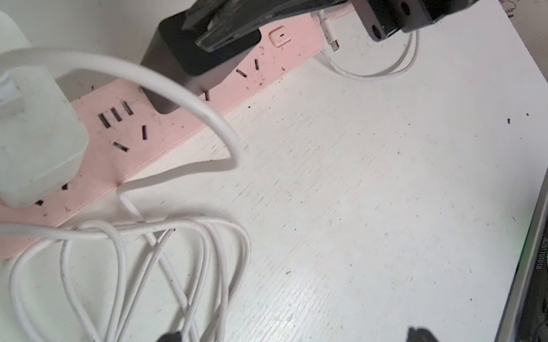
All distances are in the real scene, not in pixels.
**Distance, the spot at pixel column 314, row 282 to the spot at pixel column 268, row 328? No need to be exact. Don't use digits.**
four centimetres

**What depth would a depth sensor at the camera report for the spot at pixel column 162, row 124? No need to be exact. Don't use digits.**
twenty-one centimetres

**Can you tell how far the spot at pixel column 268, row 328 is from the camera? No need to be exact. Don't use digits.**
twenty-five centimetres

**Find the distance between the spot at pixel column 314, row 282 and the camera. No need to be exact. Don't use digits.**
twenty-eight centimetres

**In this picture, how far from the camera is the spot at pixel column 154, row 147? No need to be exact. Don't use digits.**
twenty-one centimetres

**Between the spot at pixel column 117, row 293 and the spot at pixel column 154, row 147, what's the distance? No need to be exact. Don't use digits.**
seven centimetres

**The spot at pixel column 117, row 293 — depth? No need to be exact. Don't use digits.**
twenty-one centimetres

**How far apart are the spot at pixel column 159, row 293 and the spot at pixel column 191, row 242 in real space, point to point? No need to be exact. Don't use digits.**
three centimetres

